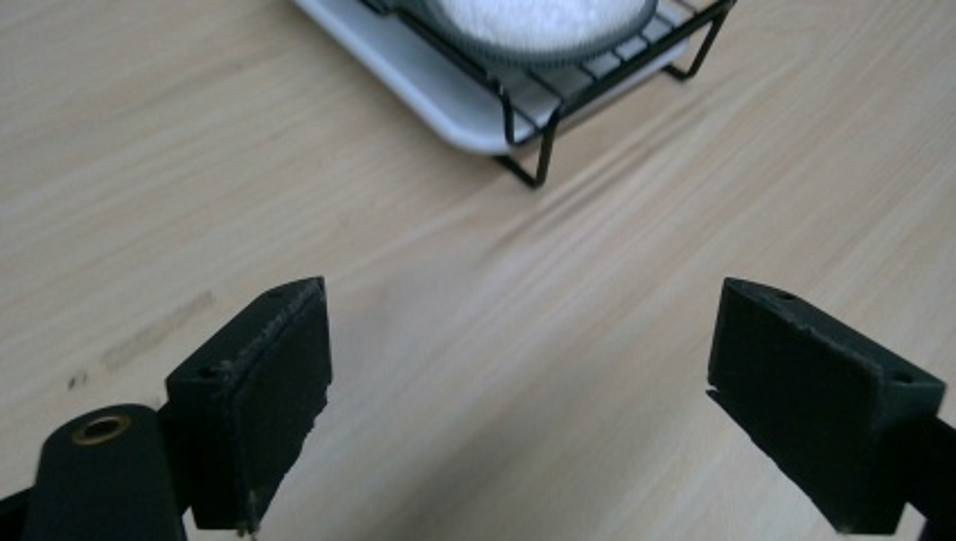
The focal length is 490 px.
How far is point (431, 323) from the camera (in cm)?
17.4
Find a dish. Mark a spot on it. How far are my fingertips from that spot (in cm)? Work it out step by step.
Where the fingertips would meet: at (519, 303), depth ≈ 11.4 cm
Dish: at (540, 23), depth ≈ 17.9 cm
Ahead = object depth - fingertip depth = 17.9 - 11.4 = 6.5 cm
Right of the fingertips ≈ 1.3 cm
Down from the fingertips ≈ -9.8 cm
Straight-line distance = √(ahead² + right² + down²) = √(6.5² + 1.3² + (-9.8)²) = 11.8 cm
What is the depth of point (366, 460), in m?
0.15
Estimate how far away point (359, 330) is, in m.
0.17
